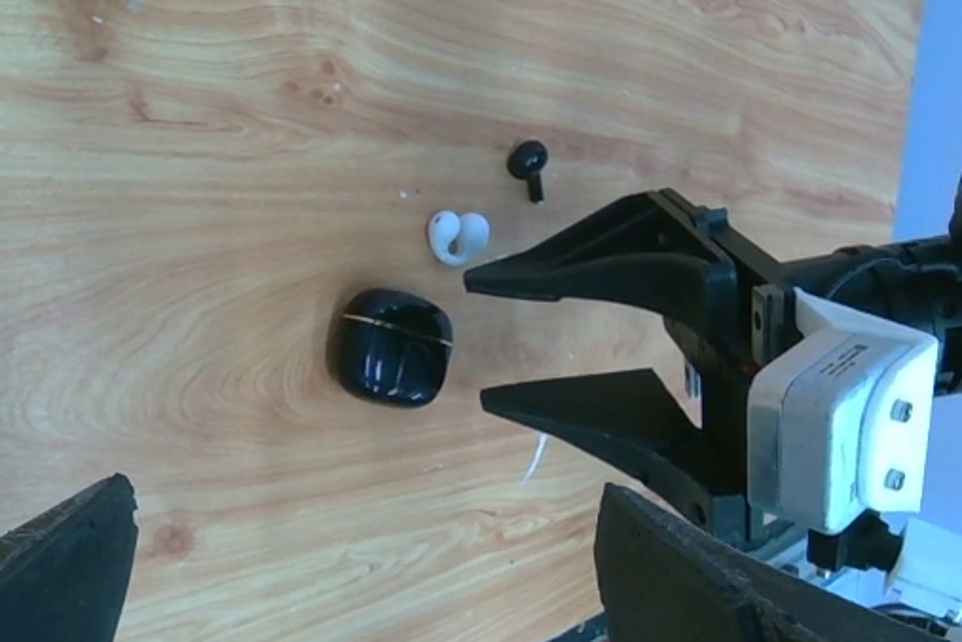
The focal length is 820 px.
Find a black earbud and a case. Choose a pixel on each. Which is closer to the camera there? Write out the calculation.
Black earbud: at (528, 160), depth ≈ 36.9 cm
Case: at (395, 348), depth ≈ 31.2 cm
Comparison: 31.2 < 36.9
Closer: case
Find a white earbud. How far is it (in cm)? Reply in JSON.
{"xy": [456, 234], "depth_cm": 34.3}
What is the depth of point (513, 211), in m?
0.381
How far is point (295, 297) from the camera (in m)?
0.303
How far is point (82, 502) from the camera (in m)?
0.126
